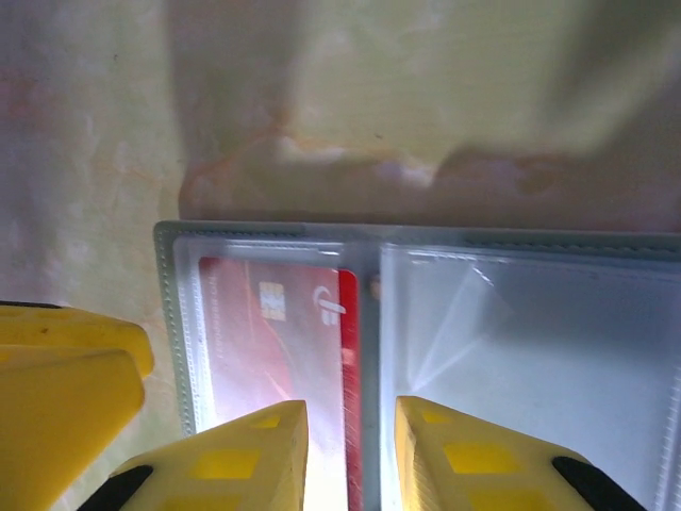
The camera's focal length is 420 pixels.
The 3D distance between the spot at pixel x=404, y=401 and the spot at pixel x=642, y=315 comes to 5.0 cm.
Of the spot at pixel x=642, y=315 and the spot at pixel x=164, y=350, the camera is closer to the spot at pixel x=642, y=315.
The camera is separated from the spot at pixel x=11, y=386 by 7.4 cm.
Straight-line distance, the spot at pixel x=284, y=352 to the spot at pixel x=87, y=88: 12.2 cm.
